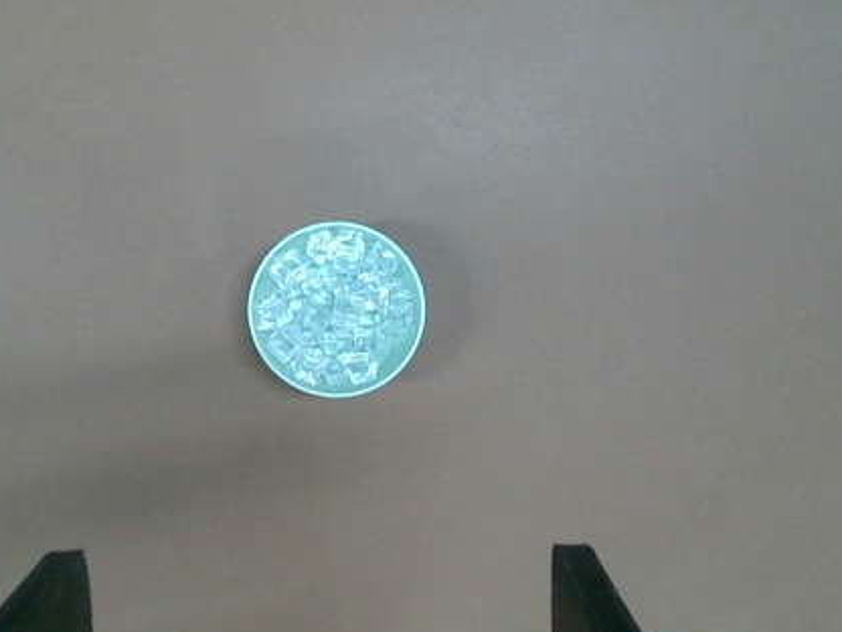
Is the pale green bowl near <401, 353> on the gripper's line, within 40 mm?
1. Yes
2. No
2
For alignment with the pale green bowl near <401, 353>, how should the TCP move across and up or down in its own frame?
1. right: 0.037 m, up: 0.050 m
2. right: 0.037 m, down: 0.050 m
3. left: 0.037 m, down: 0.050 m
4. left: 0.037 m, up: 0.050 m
2
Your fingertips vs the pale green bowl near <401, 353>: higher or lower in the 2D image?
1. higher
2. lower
2
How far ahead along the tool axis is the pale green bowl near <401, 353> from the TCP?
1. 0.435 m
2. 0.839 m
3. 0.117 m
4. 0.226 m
1
